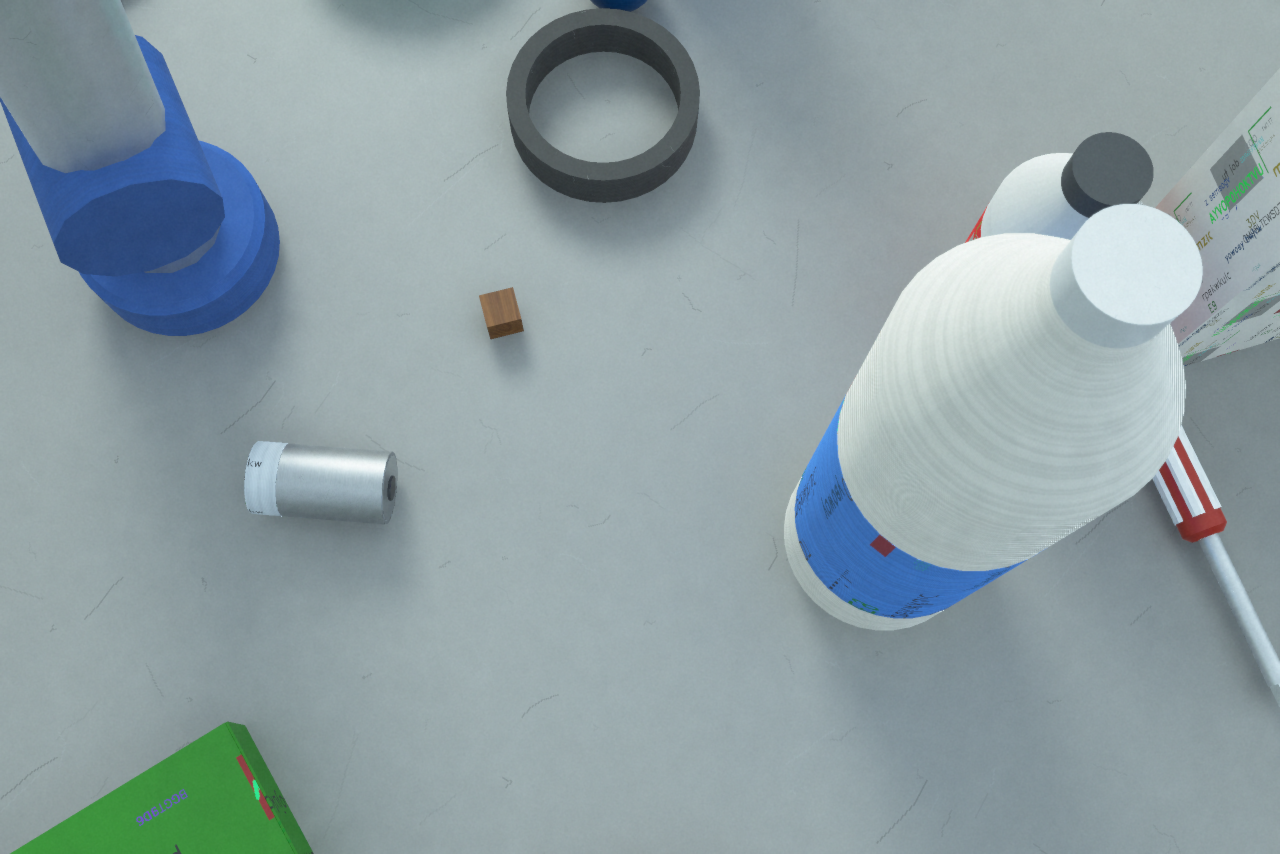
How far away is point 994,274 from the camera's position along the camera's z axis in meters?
0.341

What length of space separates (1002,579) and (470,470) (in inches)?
9.83

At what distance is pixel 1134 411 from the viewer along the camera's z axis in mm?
333

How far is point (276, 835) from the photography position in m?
0.528

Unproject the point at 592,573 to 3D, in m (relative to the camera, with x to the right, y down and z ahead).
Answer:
(-0.022, 0.067, 0.587)

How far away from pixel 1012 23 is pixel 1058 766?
1.228 ft

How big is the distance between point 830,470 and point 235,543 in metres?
0.286

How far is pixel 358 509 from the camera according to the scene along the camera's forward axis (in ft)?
1.861

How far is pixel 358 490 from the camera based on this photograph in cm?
56.4

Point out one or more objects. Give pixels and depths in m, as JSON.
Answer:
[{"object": "battery", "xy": [321, 482], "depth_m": 0.564}]

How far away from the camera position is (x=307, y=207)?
63.7 cm

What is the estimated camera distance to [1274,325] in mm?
590

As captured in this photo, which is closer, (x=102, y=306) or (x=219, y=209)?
(x=219, y=209)

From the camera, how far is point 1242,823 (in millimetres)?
560

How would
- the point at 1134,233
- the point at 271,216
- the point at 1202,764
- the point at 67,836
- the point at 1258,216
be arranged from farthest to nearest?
the point at 271,216 → the point at 1202,764 → the point at 67,836 → the point at 1258,216 → the point at 1134,233

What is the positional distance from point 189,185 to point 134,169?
0.022m

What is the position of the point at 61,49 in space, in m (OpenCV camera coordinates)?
(-0.193, -0.126, 0.430)

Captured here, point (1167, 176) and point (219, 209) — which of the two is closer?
point (219, 209)
